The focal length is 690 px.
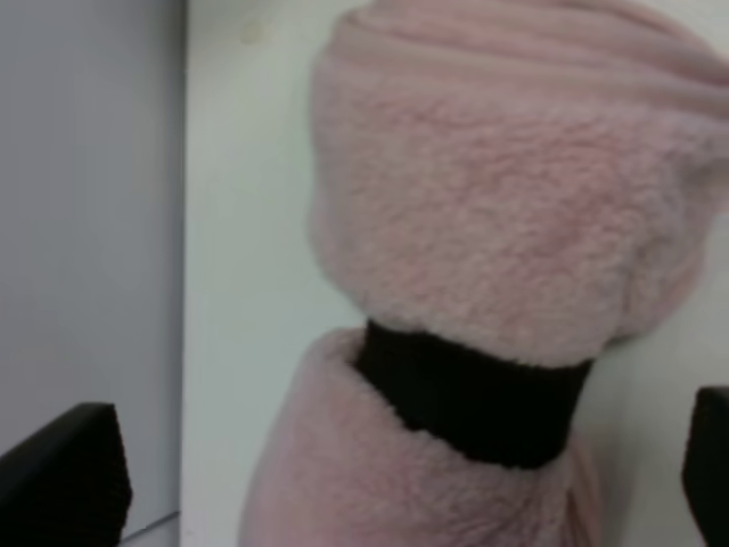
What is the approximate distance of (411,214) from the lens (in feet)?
0.37

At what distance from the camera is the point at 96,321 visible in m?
0.27

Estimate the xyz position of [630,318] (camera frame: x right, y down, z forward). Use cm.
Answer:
(5.1, 0.8, 13.6)

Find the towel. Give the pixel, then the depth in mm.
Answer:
(501, 228), 108 mm

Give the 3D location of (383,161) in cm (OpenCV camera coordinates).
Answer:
(0.2, -1.9, 11.6)

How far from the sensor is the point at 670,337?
0.17 meters

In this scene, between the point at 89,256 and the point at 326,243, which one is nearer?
the point at 326,243

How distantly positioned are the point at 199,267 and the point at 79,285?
0.04 meters

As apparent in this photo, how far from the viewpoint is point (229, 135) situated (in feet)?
0.83

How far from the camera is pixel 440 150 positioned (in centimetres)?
10.9

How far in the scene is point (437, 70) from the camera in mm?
112

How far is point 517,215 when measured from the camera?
0.352 feet

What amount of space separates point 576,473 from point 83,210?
190mm

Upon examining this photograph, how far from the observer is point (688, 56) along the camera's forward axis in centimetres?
11.6

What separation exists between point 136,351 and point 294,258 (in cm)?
8.9

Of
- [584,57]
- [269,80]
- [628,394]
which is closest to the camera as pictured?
[584,57]

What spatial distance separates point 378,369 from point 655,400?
0.253ft

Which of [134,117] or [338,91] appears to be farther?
[134,117]
